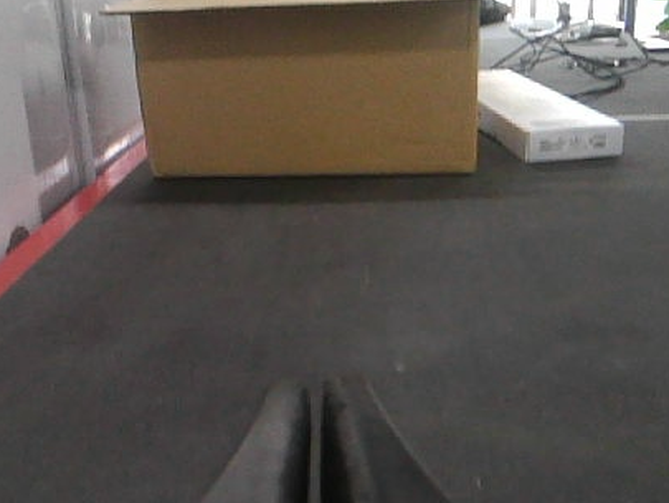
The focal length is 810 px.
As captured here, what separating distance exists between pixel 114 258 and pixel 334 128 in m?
0.375

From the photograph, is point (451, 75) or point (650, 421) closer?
point (650, 421)

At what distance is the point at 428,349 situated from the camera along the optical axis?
2.063 ft

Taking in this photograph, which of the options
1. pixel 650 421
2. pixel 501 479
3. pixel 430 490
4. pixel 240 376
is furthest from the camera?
pixel 240 376

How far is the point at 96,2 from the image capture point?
1303mm

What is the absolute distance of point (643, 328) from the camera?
0.652 metres

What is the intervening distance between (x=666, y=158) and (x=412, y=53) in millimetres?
387

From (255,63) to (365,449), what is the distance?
1013mm

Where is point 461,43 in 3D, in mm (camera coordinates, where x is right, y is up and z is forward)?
(163, 266, 1043)

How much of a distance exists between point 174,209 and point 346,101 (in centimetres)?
26.8

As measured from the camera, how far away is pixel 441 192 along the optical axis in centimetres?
102.4

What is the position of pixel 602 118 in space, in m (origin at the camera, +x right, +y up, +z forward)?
(0.380, 0.189, 1.167)

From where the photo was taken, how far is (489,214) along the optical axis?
93.7cm

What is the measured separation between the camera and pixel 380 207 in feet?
3.226

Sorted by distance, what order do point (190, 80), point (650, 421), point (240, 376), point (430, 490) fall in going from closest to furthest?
1. point (430, 490)
2. point (650, 421)
3. point (240, 376)
4. point (190, 80)

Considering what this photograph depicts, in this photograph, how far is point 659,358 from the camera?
0.604 m

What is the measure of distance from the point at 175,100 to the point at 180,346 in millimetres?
531

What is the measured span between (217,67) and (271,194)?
18.7cm

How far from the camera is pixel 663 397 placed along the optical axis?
21.81 inches

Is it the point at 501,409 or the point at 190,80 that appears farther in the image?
the point at 190,80

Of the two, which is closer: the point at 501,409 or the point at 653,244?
the point at 501,409

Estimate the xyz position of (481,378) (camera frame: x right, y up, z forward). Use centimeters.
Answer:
(10.5, -9.0, 58.7)

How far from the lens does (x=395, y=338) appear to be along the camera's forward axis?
25.58 inches
